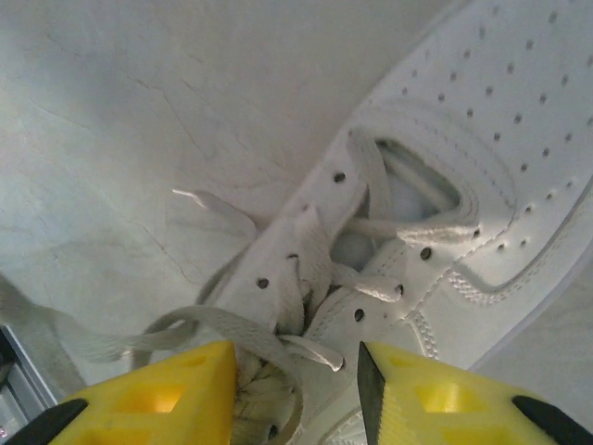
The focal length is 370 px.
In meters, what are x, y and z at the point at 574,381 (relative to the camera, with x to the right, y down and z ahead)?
(0.111, 0.062, 0.142)

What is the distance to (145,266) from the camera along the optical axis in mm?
247

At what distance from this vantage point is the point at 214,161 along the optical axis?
218 millimetres

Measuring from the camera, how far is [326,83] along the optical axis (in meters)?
0.185

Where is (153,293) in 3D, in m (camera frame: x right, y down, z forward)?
(-0.093, 0.047, 0.244)

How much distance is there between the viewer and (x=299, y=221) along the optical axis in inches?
4.16

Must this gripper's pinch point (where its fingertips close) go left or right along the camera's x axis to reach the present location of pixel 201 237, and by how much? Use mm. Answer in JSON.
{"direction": "left", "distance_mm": 57}

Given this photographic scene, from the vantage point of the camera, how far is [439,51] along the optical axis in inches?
4.28

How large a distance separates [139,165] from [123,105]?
45 millimetres

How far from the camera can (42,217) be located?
0.299m

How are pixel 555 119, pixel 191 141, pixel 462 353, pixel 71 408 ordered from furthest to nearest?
pixel 191 141 > pixel 462 353 > pixel 555 119 > pixel 71 408

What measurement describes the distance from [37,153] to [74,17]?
0.367 ft

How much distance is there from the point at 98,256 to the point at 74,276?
34mm

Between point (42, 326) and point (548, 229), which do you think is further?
point (42, 326)

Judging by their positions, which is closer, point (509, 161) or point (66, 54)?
point (509, 161)

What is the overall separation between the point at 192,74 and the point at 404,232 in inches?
7.19

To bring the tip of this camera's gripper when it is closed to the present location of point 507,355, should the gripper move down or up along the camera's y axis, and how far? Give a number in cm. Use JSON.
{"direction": "down", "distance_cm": 2.1}

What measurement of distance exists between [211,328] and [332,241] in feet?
0.135

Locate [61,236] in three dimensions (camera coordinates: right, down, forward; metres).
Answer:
(-0.184, 0.010, 0.288)

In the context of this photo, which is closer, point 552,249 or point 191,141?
point 552,249

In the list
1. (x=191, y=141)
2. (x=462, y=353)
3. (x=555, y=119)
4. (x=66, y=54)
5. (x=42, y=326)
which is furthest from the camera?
(x=42, y=326)

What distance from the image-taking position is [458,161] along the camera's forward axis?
0.097m

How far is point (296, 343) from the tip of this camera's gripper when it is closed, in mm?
5

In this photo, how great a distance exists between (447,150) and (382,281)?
1.56 inches

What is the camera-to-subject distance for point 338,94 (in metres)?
0.182

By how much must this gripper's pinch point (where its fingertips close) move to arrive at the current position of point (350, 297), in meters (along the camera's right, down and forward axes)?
(0.015, -0.015, 0.007)

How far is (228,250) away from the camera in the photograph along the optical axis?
215mm
